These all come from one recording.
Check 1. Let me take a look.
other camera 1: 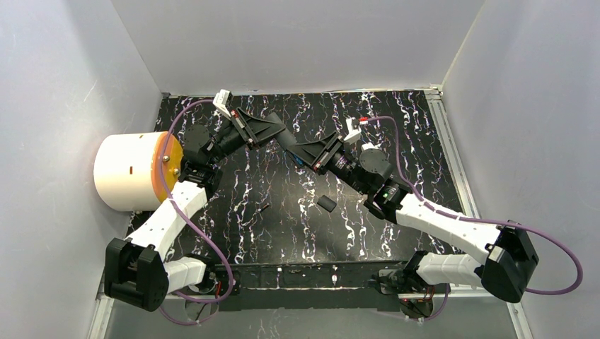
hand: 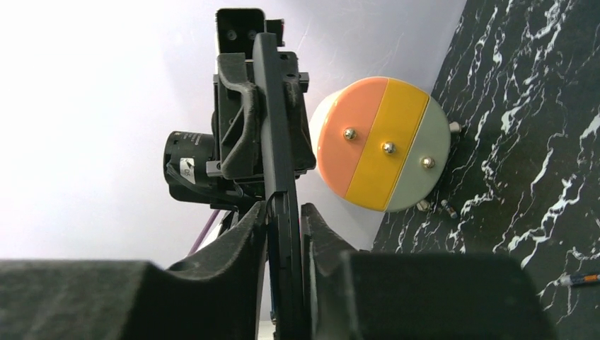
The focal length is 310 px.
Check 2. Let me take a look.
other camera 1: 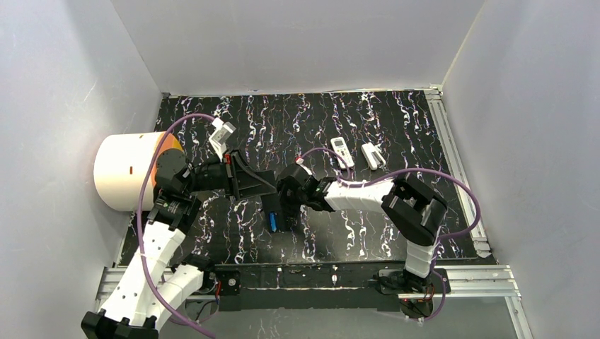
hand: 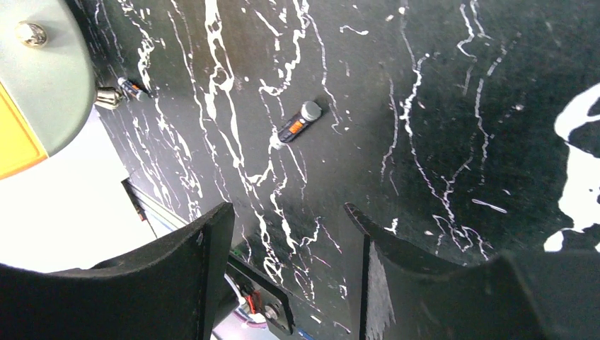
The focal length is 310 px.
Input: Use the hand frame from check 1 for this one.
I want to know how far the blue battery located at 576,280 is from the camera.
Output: 31.0 cm
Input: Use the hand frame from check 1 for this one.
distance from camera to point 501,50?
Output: 53.3 cm
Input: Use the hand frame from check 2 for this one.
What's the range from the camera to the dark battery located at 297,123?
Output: 16.4 cm
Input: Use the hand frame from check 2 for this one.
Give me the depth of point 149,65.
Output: 27.5 cm
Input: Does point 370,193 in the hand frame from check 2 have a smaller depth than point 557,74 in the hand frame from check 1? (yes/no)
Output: Yes
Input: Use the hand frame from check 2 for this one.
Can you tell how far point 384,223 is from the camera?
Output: 17.0 cm
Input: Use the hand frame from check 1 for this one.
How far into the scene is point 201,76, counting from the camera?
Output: 65.9 cm
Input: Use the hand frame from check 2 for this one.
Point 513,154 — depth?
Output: 10.9 cm
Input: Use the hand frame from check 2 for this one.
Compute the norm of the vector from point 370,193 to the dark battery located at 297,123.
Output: 5.4 cm
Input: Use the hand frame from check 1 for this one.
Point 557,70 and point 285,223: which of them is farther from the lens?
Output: Point 557,70
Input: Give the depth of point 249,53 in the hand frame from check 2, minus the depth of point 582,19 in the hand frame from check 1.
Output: -22.6 cm
